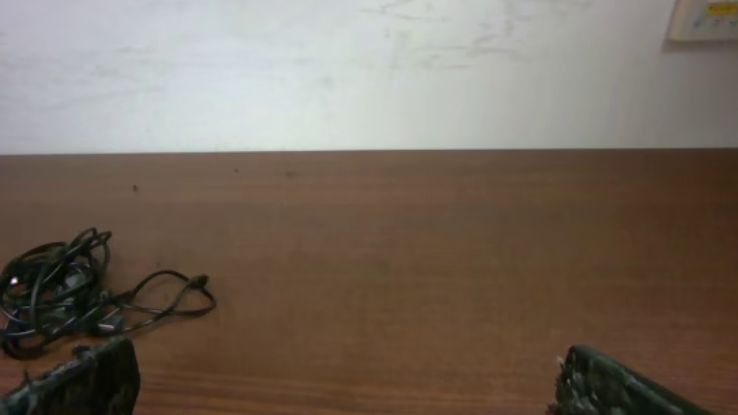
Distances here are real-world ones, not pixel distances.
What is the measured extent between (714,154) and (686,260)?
0.273 m

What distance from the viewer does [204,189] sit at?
1.733ft

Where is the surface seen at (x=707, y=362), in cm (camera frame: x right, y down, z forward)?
(22.3, 10.2, 29.8)

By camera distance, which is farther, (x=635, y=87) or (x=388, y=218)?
(x=635, y=87)

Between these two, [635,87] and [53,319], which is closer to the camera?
[53,319]

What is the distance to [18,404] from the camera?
0.204ft

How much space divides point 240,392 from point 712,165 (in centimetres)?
59.2

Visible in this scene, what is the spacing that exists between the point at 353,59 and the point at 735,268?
0.447 metres

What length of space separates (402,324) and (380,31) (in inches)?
14.63

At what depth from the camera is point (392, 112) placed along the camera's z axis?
0.597 metres

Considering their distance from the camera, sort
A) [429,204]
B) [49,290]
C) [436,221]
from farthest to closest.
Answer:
1. [429,204]
2. [436,221]
3. [49,290]

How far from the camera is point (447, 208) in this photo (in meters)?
0.475

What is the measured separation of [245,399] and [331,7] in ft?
1.463

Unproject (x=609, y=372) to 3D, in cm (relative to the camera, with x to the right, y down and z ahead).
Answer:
(4.3, 2.9, 8.0)

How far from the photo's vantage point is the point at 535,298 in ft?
1.160

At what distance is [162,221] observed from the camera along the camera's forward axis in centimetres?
46.7

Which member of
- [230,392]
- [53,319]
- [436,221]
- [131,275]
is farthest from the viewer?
[436,221]

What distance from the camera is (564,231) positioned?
0.431 metres

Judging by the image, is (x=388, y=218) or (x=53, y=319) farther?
(x=388, y=218)

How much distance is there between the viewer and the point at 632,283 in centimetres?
36.5

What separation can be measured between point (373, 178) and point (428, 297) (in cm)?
21.7

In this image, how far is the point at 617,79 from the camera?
1.847 feet

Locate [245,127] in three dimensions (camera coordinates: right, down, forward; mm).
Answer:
(-174, -113, 616)
